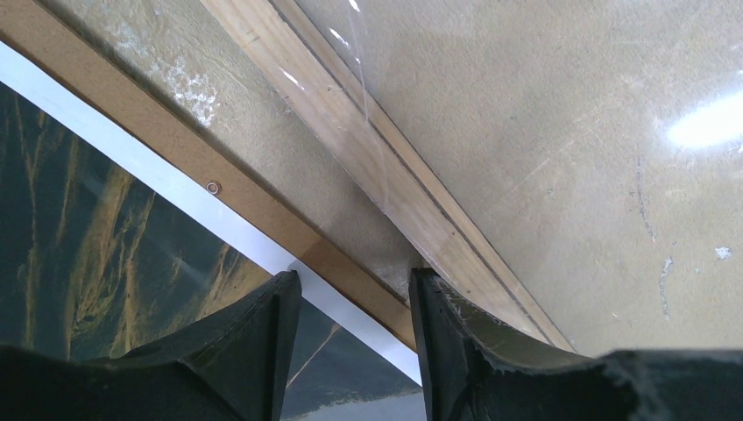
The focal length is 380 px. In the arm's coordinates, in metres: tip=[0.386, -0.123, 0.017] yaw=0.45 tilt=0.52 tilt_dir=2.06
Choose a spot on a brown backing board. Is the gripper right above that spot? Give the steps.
Brown backing board: pixel (31, 31)
Going straight down, the gripper lands at: (357, 274)
Offset right in the image ≈ -0.105 m
Offset up in the image ≈ 0.087 m
Image right, in the arm's axes = (cos(yaw), sin(yaw)) = (cos(0.45), sin(0.45)) = (0.900, 0.435)
Image up, in the arm's axes = (-sin(yaw), cos(yaw)) = (-0.435, 0.900)
Move = offset right * image right + offset up * image up = -0.105 * (0.900, 0.435) + 0.087 * (-0.435, 0.900) = (-0.132, 0.033) m
Target = tip + move = (0.386, -0.123) + (-0.132, 0.033) = (0.254, -0.090) m
Length of the move = sqrt((-0.132)^2 + 0.033^2) = 0.136 m
Lined up (within 0.02 m)? 0.136 >= 0.02, so no
